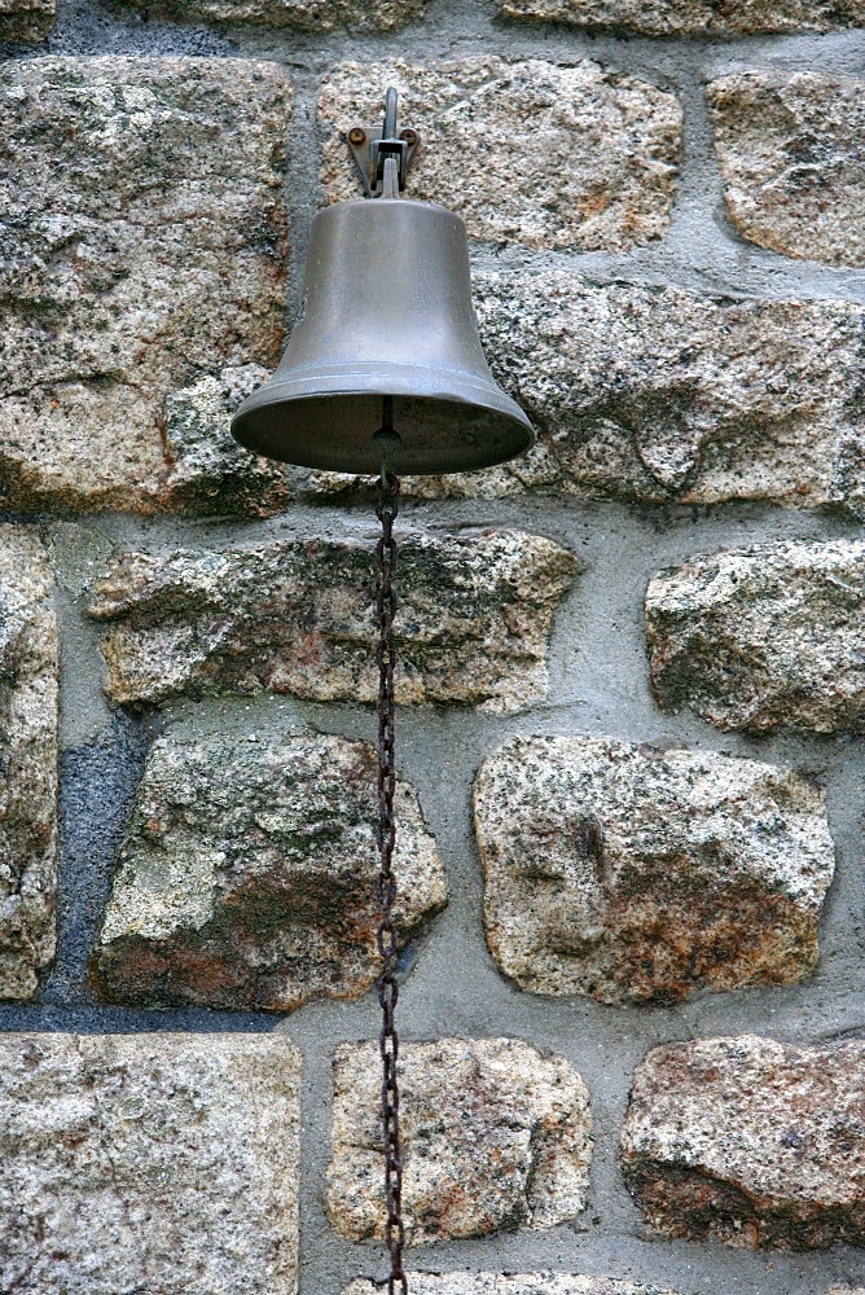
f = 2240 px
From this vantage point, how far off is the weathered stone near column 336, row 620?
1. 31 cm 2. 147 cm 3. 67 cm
2
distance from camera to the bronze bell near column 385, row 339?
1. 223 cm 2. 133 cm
2
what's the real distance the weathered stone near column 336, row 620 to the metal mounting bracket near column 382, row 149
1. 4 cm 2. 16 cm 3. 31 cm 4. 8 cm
3
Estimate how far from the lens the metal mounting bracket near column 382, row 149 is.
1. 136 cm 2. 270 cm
1
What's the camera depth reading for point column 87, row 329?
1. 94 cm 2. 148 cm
2
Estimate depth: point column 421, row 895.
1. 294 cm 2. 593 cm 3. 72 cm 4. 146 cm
4
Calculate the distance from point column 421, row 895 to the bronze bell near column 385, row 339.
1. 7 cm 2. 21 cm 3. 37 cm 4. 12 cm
3
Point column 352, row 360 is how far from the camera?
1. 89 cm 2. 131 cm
2
